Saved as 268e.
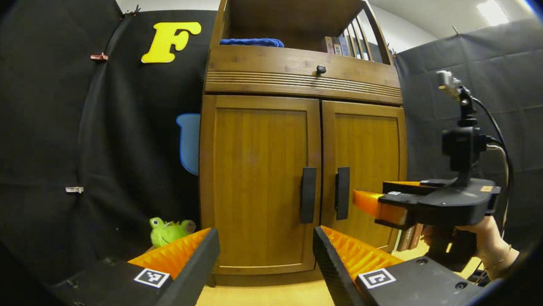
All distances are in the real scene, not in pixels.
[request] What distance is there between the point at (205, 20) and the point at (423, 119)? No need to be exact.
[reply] About 155 centimeters.
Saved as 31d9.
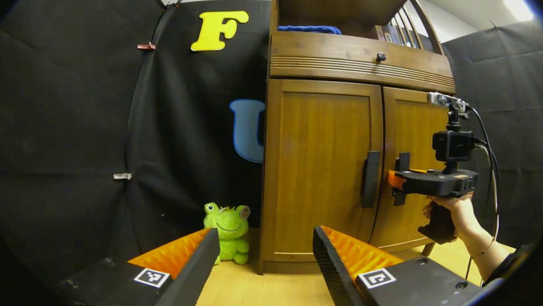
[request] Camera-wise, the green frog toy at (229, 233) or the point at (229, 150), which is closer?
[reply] The green frog toy at (229, 233).
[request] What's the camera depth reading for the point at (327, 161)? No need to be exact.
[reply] About 45 centimeters.
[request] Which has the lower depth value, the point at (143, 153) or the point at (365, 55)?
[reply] The point at (365, 55).
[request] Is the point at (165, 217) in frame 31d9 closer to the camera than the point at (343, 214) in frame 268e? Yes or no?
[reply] No.
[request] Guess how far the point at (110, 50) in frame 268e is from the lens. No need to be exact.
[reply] About 69 centimeters.
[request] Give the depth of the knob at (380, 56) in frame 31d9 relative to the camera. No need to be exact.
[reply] About 41 centimeters.
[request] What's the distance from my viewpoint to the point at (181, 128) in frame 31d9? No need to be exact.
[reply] About 88 centimeters.
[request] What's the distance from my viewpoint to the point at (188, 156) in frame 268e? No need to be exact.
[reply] About 86 centimeters.
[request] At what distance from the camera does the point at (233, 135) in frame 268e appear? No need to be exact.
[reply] About 44 centimeters.
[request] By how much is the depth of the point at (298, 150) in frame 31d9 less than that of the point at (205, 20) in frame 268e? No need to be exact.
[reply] 44 centimeters.
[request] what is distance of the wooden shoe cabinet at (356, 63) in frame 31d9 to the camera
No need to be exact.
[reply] About 43 centimeters.
